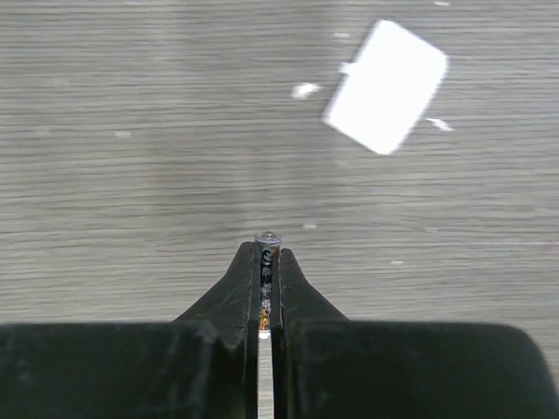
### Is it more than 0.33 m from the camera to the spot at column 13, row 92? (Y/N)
N

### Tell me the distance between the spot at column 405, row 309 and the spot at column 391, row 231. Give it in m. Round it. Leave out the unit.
0.05

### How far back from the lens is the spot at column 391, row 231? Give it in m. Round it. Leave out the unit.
0.20

